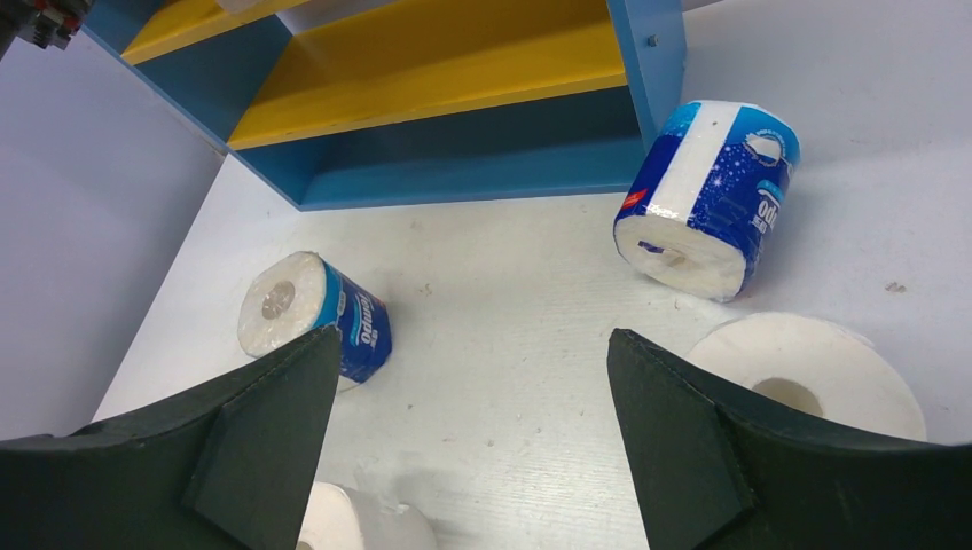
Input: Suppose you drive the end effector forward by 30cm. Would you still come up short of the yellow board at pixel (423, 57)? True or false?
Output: true
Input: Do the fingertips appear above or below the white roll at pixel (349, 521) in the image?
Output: above
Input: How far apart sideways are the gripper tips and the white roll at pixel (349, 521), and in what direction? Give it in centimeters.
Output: left 8.5cm
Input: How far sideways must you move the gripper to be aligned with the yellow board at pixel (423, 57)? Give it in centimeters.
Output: left 5.6cm
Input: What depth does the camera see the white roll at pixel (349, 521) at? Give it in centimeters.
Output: 32.7cm
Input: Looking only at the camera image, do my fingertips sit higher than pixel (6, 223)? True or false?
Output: false
